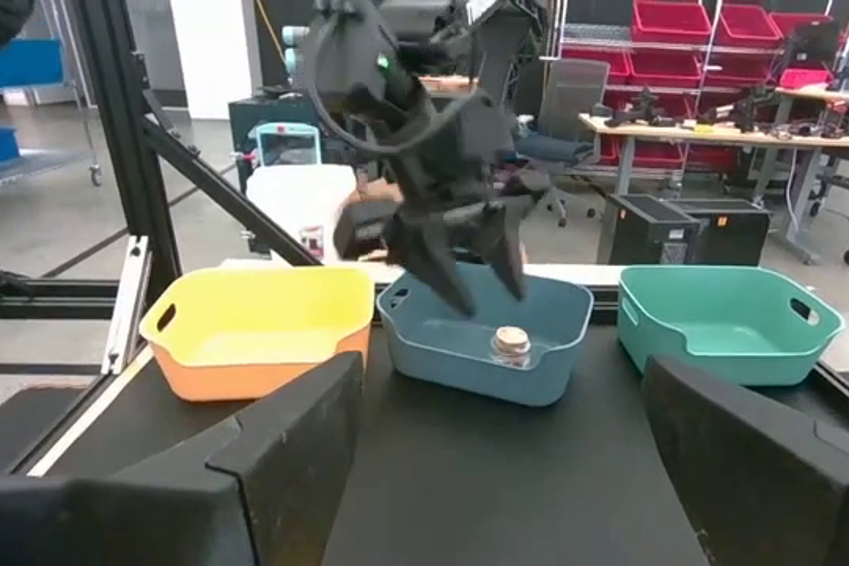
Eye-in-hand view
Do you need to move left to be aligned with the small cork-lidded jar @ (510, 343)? nope
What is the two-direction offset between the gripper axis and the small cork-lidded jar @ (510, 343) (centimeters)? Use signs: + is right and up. 4.1, -18.0
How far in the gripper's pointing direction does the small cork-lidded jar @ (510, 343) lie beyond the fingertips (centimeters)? 36.5
